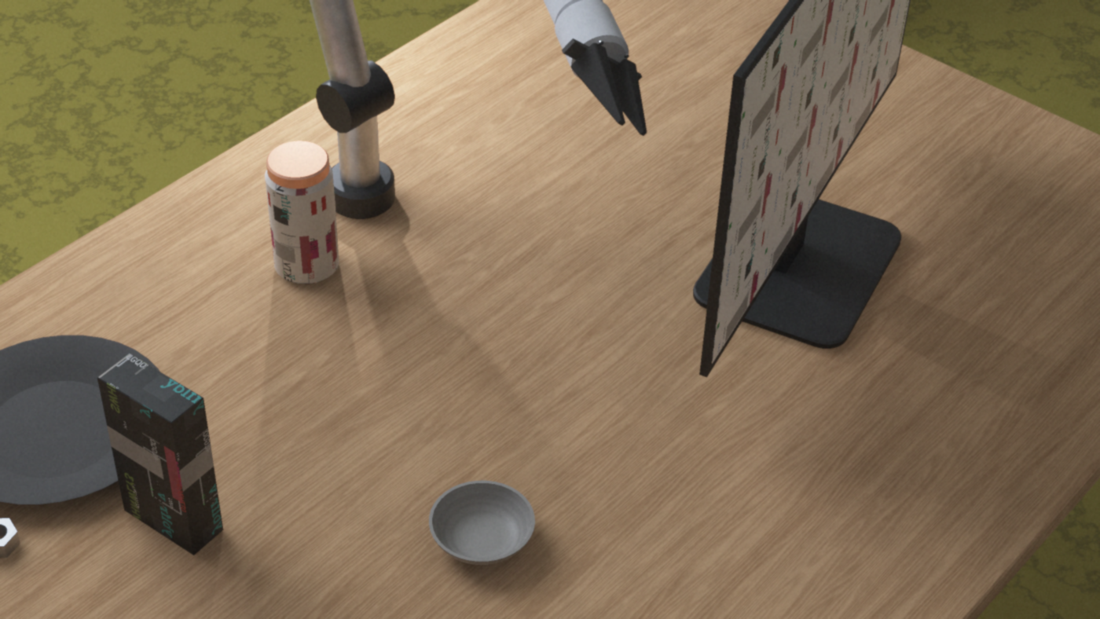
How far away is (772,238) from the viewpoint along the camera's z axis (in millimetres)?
1753

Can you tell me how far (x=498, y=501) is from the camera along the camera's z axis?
1.663 m

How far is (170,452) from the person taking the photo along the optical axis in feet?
5.040

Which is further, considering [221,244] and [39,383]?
[221,244]

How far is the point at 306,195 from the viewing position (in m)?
1.809

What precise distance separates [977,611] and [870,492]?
0.152 meters

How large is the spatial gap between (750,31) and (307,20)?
1.448m

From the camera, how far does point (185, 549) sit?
1.626 metres

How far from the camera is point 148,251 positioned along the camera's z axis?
6.321ft

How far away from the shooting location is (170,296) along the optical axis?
1.875 metres

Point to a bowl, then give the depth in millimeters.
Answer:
(482, 521), 1655 millimeters

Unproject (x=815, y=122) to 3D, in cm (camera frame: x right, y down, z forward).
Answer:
(25.8, -18.2, 175.8)

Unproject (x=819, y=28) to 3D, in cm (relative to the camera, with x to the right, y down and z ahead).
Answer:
(24.7, -25.7, 164.9)

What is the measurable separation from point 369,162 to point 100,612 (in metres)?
0.594

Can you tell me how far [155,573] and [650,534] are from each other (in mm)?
447

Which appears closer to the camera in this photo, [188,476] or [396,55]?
[188,476]

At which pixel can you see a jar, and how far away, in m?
[302,212], 1.821 m

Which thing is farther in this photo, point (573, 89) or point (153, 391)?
point (573, 89)

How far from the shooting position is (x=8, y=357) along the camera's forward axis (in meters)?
1.778
